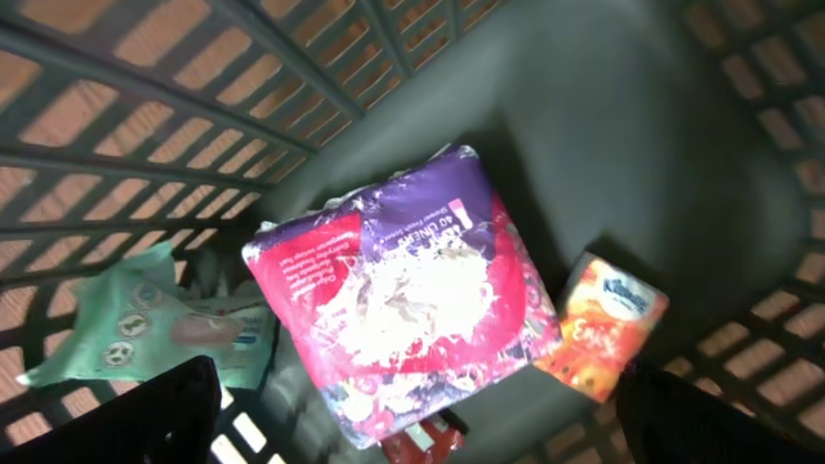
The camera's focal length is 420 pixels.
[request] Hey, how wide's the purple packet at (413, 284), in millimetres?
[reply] 126
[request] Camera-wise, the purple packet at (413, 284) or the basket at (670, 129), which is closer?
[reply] purple packet
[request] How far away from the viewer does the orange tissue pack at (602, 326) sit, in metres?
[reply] 0.237
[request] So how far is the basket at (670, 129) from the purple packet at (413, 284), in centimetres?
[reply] 17.8
